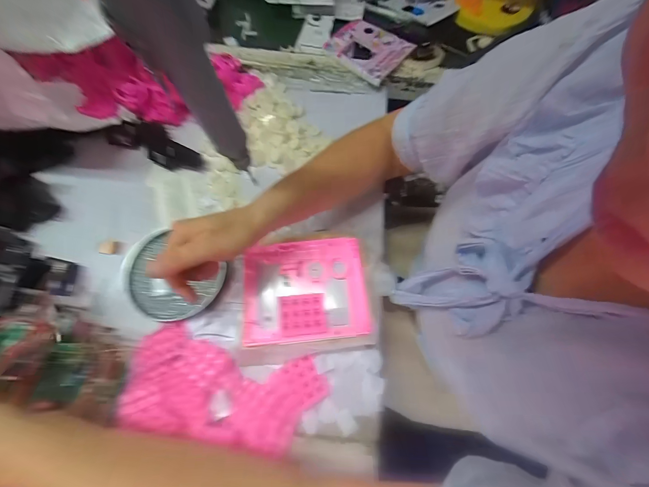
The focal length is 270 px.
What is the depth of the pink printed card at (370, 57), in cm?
54.1
